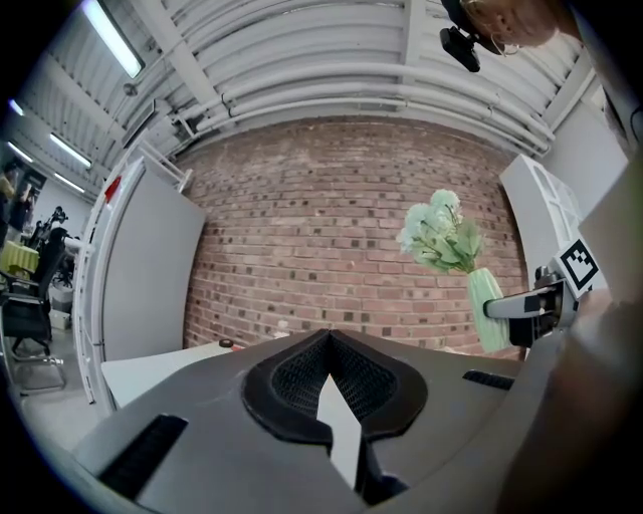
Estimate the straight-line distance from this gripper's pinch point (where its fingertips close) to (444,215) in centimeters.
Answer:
25.8

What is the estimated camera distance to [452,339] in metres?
0.549

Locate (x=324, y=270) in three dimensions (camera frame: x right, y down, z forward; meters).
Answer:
(-0.006, 0.065, 0.719)

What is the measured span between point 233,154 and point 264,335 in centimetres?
145.7

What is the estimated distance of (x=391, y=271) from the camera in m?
0.676

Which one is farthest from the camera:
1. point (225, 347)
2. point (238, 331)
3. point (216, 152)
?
point (216, 152)

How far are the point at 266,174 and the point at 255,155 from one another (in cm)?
29.5

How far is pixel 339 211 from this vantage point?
786 millimetres

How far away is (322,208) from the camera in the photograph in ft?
2.639

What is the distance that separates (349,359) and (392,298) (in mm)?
646

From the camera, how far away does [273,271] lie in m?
0.752

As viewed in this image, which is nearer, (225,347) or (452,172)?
(225,347)

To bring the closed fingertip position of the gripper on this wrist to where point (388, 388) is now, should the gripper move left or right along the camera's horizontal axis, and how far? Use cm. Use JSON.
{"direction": "right", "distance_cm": 2.0}

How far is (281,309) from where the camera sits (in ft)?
2.289

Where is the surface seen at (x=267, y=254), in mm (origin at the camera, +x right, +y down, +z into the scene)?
(-306, -13, 780)

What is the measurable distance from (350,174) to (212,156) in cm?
140.5

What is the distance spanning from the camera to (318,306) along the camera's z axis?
2.233 ft

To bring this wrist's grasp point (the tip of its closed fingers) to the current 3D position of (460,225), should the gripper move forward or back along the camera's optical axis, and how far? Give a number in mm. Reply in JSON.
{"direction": "forward", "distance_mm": 98}

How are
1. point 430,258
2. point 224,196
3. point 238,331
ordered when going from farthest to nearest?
point 224,196
point 238,331
point 430,258

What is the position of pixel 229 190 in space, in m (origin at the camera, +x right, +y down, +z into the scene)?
(-0.699, -0.488, 0.955)

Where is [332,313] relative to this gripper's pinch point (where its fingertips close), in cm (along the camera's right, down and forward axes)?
(2.3, 20.5, 55.5)

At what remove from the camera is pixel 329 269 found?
718mm

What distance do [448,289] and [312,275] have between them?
0.667 m

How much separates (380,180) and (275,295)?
2.807 ft

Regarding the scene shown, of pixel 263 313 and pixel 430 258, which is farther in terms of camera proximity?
pixel 263 313

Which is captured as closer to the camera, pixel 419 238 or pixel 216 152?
pixel 419 238

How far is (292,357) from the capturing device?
0.227ft
